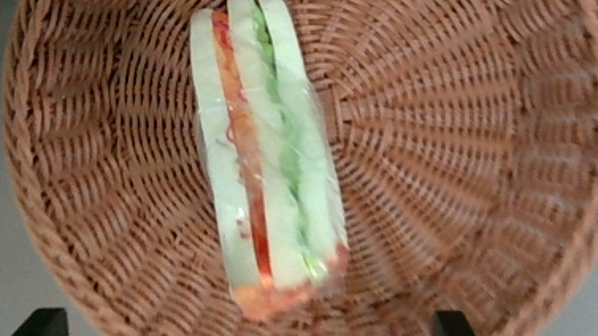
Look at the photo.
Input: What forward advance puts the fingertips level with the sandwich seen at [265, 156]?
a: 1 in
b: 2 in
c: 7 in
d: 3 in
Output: d
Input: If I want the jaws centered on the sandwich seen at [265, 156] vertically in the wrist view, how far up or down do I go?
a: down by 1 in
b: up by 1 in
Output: b
